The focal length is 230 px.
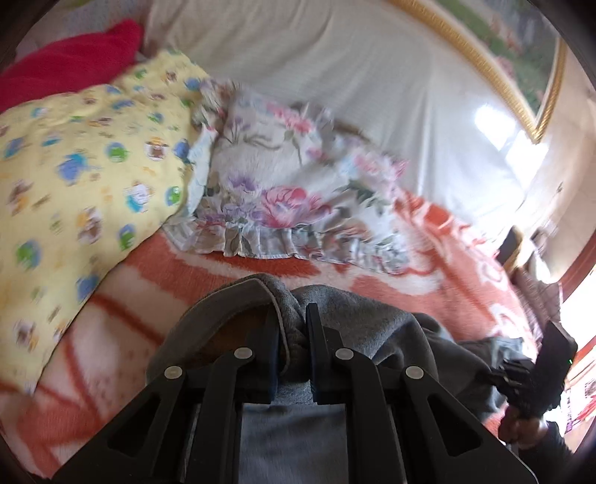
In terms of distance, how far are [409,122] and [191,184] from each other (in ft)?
1.515

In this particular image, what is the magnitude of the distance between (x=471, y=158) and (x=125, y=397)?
875mm

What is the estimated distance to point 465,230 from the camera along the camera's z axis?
2.142 ft

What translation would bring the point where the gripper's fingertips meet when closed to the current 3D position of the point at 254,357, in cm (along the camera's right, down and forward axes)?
(-1.3, 0.3, -5.6)

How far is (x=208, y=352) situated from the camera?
12.1 cm

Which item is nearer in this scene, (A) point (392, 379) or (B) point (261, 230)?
(A) point (392, 379)

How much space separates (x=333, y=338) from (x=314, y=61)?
1.466ft

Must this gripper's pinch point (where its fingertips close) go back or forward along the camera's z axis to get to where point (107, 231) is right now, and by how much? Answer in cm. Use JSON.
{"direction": "forward", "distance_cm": 3.9}

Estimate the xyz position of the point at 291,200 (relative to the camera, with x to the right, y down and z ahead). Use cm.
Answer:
(-0.2, -7.3, 32.7)

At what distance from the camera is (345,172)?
1.194 ft

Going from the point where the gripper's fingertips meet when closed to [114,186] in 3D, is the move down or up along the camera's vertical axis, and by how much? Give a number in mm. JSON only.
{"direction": "up", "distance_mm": 99}

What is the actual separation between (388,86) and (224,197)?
39.0cm

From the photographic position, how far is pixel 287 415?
18.3 centimetres

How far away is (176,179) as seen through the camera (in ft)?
0.794

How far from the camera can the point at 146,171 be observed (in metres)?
0.205

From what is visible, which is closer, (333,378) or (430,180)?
(333,378)

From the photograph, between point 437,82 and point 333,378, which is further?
point 437,82

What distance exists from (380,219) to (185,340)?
1.183 feet

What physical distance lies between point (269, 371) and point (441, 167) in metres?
0.652

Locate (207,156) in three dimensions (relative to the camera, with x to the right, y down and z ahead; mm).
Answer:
(-116, -127, 276)

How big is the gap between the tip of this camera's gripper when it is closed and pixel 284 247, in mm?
209

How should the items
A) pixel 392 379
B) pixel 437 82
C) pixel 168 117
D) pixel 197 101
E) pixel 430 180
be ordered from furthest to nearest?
pixel 430 180, pixel 437 82, pixel 197 101, pixel 168 117, pixel 392 379

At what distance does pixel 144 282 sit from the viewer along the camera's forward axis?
8.83 inches

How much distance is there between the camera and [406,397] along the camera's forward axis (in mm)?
55

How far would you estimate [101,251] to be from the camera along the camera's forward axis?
16.6cm

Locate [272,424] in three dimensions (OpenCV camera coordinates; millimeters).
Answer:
(-20, 165, 172)

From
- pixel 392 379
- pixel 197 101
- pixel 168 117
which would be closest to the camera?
pixel 392 379
